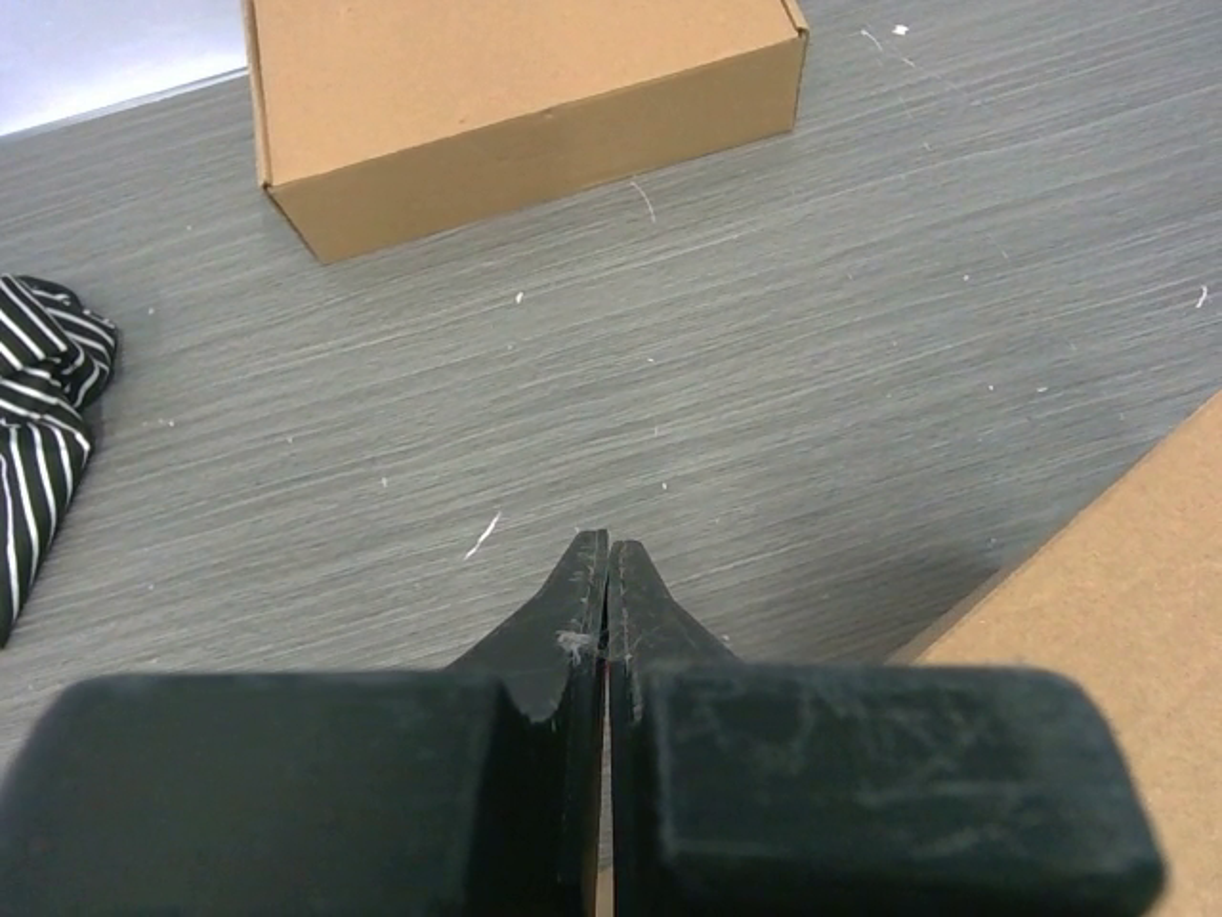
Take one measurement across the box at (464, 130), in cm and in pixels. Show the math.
Actual size ≈ 26.3 cm
Edge pixels: (256, 130), (785, 130)
Apparent size = 785 - 256 = 529 px
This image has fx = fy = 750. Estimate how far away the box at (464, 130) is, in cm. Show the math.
Distance from the camera = focal length * actual size / apparent size = 750 * 26.3 / 529 = 37.3 cm
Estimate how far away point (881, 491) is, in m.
0.320
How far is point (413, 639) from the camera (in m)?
0.319
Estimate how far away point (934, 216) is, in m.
0.365
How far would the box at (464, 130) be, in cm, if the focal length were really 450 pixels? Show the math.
Distance from the camera = focal length * actual size / apparent size = 450 * 26.3 / 529 = 22.4 cm
